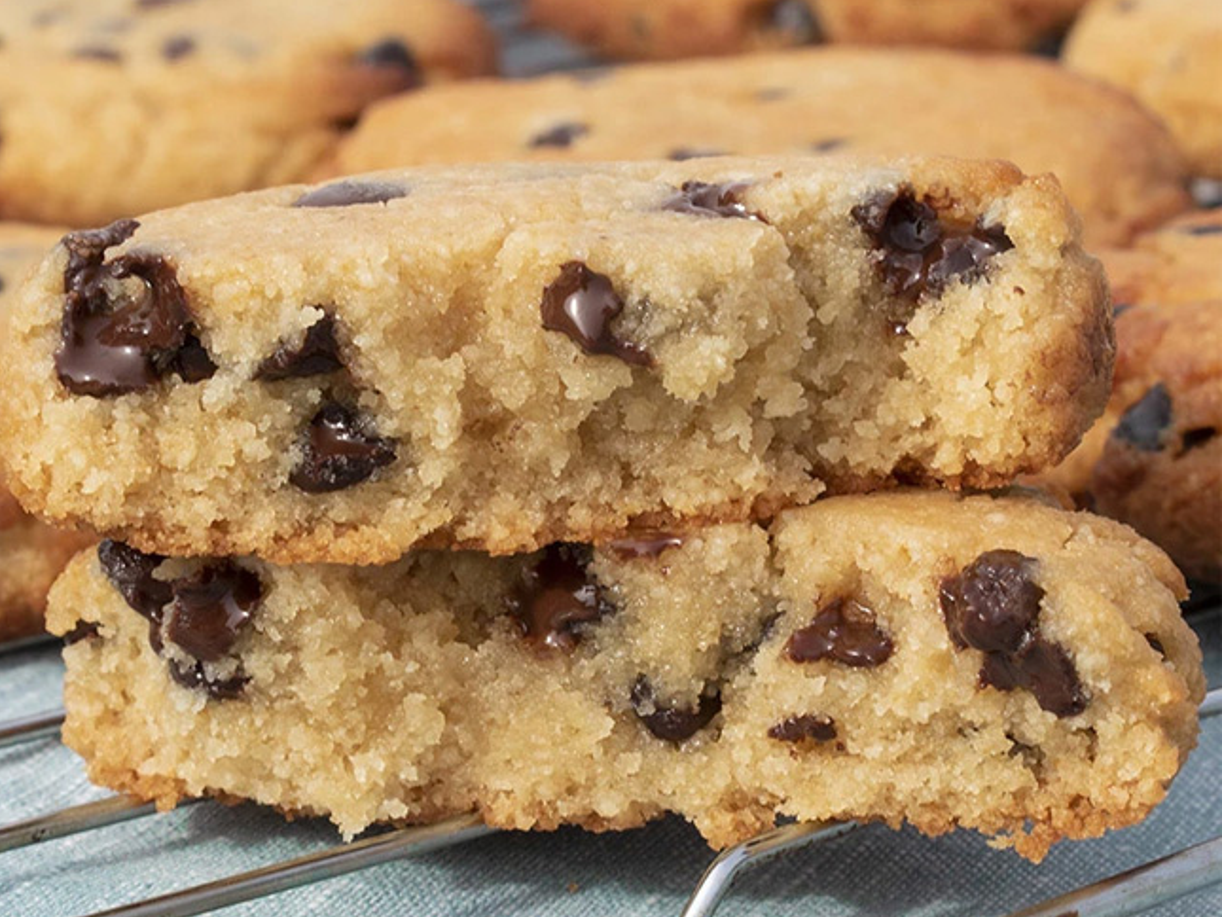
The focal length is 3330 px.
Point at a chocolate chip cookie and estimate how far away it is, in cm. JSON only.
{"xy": [656, 681], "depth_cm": 21.1}
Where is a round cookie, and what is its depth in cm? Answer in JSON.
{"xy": [808, 124], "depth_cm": 28.9}
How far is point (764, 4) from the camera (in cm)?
36.2
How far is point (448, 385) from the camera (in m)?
0.21
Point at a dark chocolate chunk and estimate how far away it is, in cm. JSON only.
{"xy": [925, 245], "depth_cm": 21.3}
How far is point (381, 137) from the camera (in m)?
0.31
